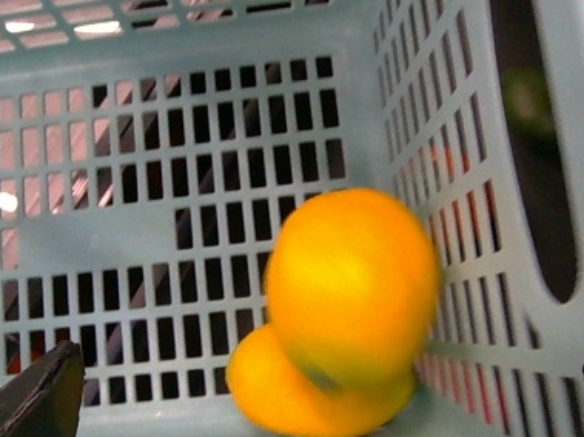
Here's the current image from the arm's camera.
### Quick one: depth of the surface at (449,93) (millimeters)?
about 222 mm

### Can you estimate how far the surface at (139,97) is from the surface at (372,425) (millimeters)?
about 211 mm

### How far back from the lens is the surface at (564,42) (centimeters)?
about 14.0 cm

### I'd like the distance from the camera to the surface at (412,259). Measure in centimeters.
about 22.9 cm

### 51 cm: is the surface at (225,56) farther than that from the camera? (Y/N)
N

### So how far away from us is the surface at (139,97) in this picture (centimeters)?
about 34.0 cm

